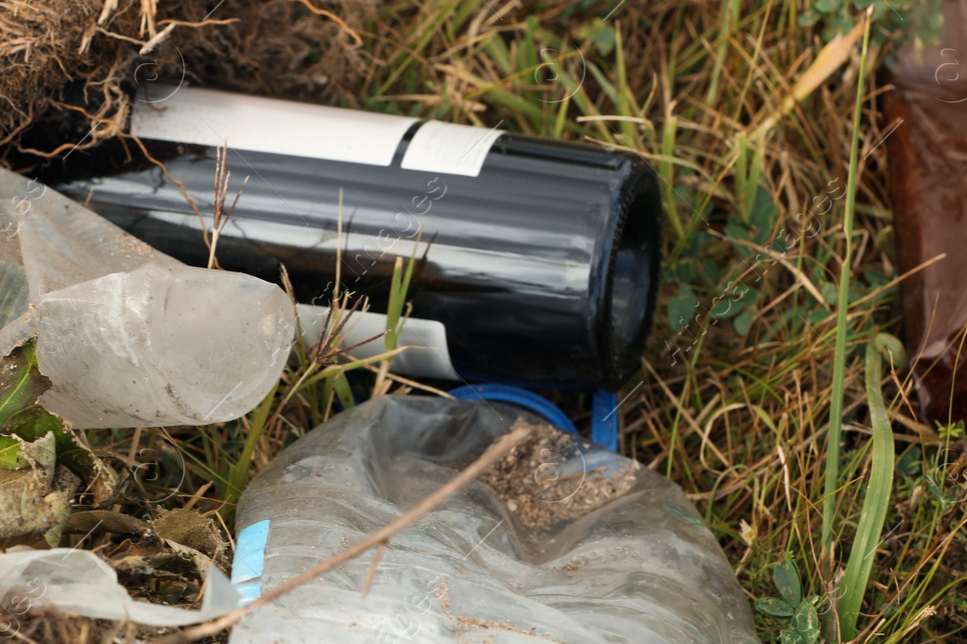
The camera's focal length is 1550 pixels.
(1) Ignore everything else; how wide is the green grass blade near (x=874, y=490)? Give it in centimetres. Leave out the unit.
Solution: 0.7
(2) What's the camera depth reading for the green grass blade near (x=874, y=490)? Give it in centimetres. Leave out the unit.
Solution: 48.9
(3) From this photo, how wide is the dark glass wine bottle near (x=388, y=202)? Give it in centimetres. Leave out the unit.
Solution: 7.6
(4) Give the depth of the dark glass wine bottle near (x=388, y=202) relative to the camera. Give it in centimetres. Leave out the unit.
Solution: 50.3
(5) how far the dark glass wine bottle near (x=388, y=202) from the green grass blade near (x=874, y=490)
Give it in centimetres. Leave out the unit.
Solution: 17.9
